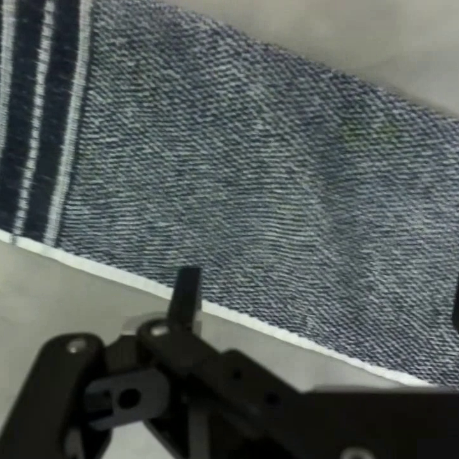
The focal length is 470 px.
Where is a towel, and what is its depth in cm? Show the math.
Location: (275, 179)
Opposite edges: (207, 300), (295, 56)
Span in the image = √((295 - 207)² + (300 - 56)²) = 259 px
Real span ≈ 15.6 cm
Distance from the camera = focal length · real span / span in the image = 470 · 15.6 / 259 = 28.3 cm
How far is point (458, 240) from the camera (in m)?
0.27
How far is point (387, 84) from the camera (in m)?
0.25
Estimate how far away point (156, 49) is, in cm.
24.9
